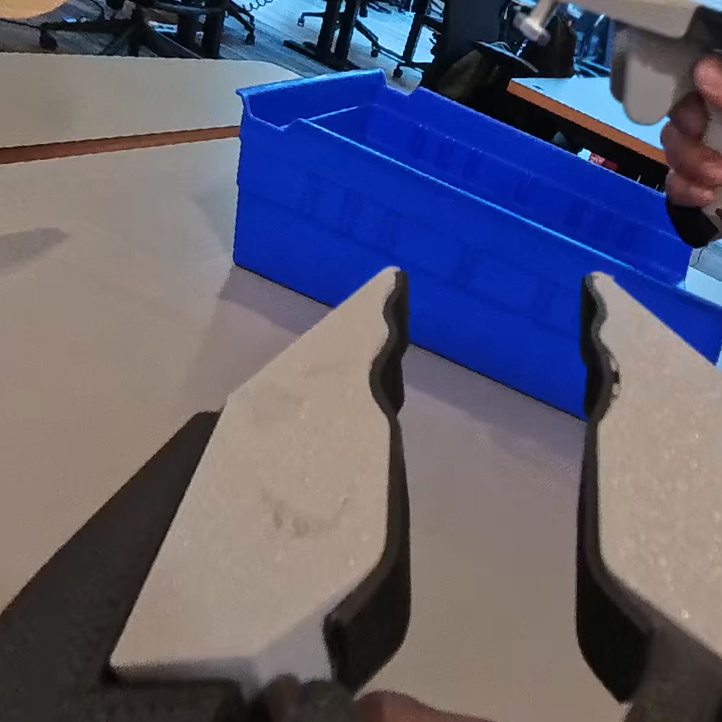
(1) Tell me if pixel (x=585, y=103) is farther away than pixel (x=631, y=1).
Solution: yes
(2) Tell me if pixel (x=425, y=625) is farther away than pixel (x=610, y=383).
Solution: yes
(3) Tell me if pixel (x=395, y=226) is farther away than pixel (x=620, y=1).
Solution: yes
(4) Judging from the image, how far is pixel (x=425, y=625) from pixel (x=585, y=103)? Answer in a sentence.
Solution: Between pixel (x=425, y=625) and pixel (x=585, y=103), the distance is 1.857 metres.
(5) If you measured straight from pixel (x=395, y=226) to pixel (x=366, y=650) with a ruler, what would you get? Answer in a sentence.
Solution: Measured point to point, pixel (x=395, y=226) and pixel (x=366, y=650) are 0.303 metres apart.
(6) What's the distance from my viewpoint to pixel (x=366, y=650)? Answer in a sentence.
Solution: In this image, the depth of pixel (x=366, y=650) is roughly 0.076 metres.
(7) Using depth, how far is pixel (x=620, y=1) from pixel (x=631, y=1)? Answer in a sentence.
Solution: Pixel (x=620, y=1) and pixel (x=631, y=1) are 0.005 metres apart.
